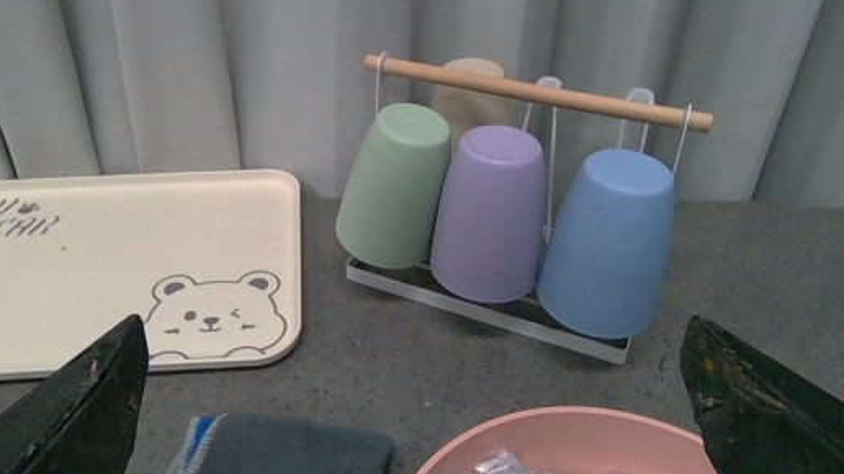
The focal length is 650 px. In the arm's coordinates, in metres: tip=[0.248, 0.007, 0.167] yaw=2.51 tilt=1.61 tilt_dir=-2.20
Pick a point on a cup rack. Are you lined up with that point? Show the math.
Cup rack: pixel (542, 93)
Spot straight below the gripper: below the picture
Gap right in the picture ≈ 0.130 m
Gap up in the picture ≈ 0.380 m
Picture right, in the arm's axes = (cos(yaw), sin(yaw)) = (cos(2.51), sin(2.51)) = (-0.807, 0.590)
Picture up, in the arm's axes = (-sin(yaw), cos(yaw)) = (-0.590, -0.807)
Move = gap right * picture right + gap up * picture up = 0.130 * (-0.807, 0.590) + 0.380 * (-0.590, -0.807) = (-0.329, -0.230) m
Goal = tip + move = (0.248, 0.007) + (-0.329, -0.230) = (-0.081, -0.223) m
Length of the move = sqrt((-0.329)^2 + (-0.230)^2) = 0.401 m
Lined up (within 0.02 m)? 0.401 >= 0.02, so no
